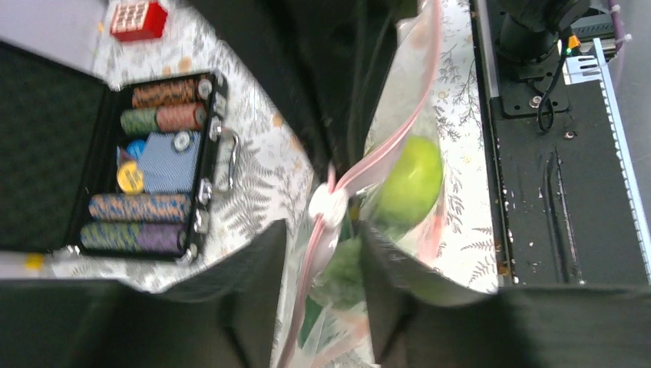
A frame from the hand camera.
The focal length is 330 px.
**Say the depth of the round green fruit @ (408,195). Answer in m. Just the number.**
0.226

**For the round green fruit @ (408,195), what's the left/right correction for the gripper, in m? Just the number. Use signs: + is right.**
+0.058

